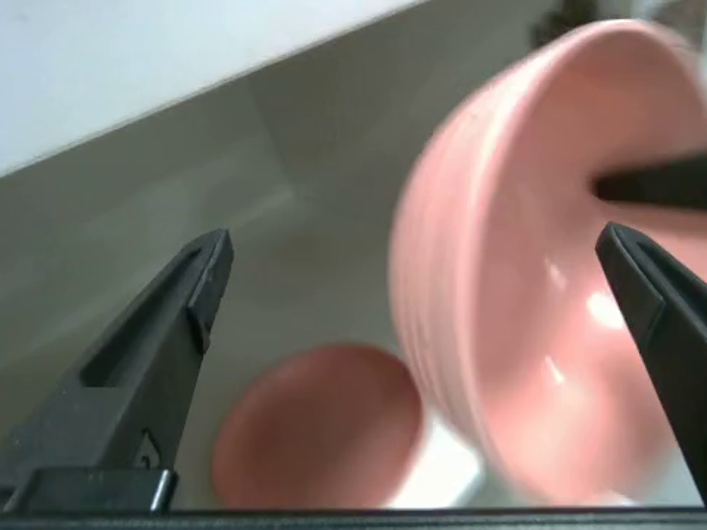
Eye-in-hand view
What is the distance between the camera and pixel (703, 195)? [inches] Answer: 6.7
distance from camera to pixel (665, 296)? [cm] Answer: 9.8
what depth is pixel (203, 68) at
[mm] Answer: 140
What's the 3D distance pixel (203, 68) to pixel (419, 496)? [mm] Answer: 291
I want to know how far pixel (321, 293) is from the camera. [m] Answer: 0.529
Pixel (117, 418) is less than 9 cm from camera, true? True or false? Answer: True
